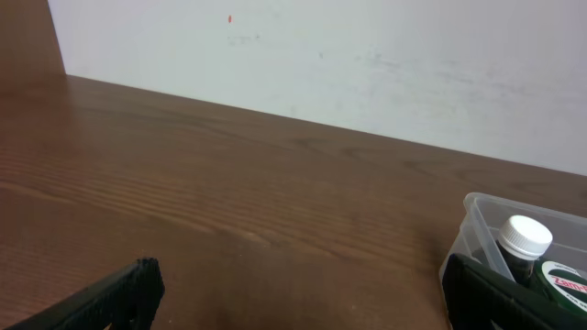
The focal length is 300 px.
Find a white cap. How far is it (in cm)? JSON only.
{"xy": [525, 238], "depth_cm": 22.0}
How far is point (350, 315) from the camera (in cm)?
26.8
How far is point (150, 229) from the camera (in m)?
0.316
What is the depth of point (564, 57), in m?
0.506
